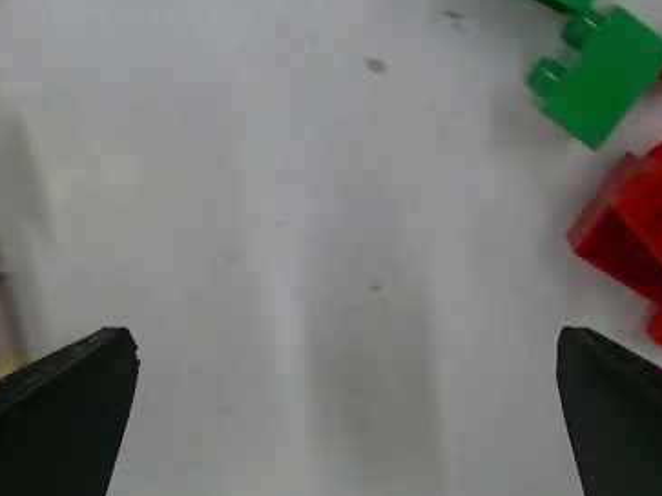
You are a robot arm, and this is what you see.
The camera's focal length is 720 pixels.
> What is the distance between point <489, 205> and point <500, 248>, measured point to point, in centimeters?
1.5
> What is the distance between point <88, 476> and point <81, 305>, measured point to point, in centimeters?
13.7
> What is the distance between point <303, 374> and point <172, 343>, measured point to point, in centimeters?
4.8
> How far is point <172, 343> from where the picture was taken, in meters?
0.255
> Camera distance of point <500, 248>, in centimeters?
22.6
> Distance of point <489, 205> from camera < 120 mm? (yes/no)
No.
